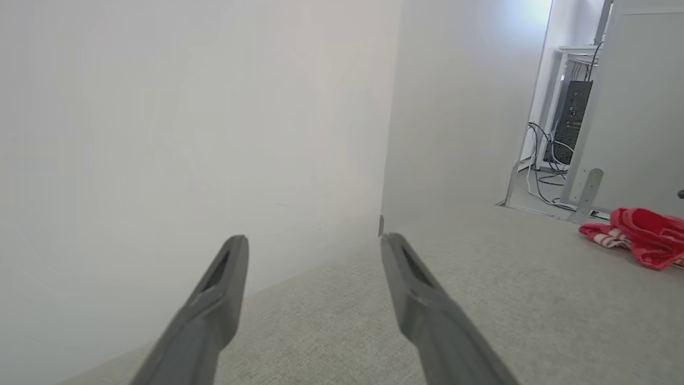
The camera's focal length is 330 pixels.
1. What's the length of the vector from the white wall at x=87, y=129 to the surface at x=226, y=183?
155 mm
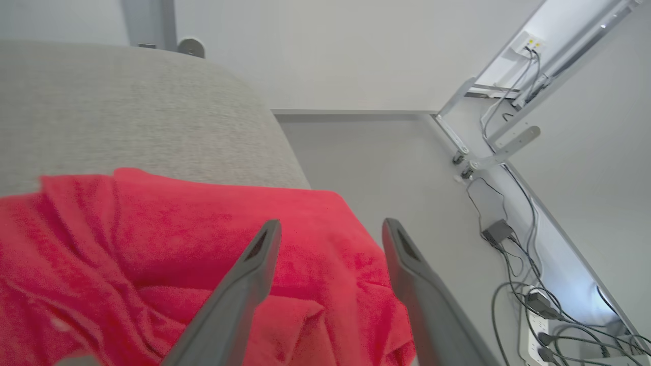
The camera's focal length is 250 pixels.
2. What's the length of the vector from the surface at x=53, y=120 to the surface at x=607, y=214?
1207 mm
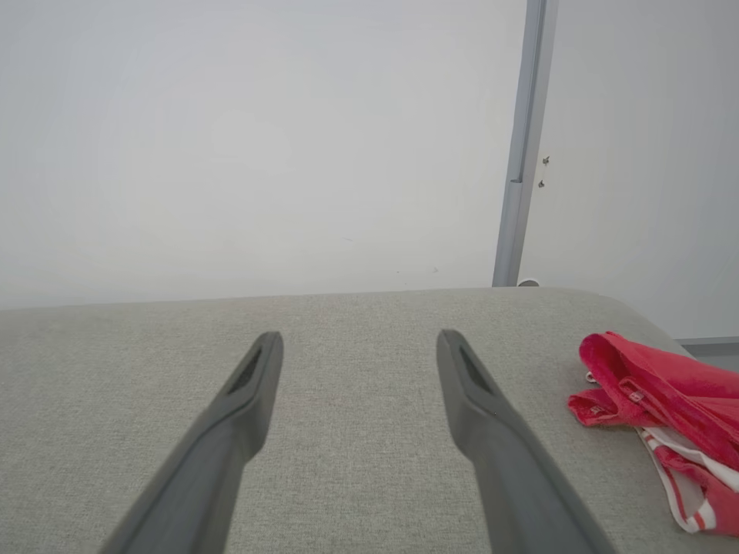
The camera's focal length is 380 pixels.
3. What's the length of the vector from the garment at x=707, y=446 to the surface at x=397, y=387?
202 mm
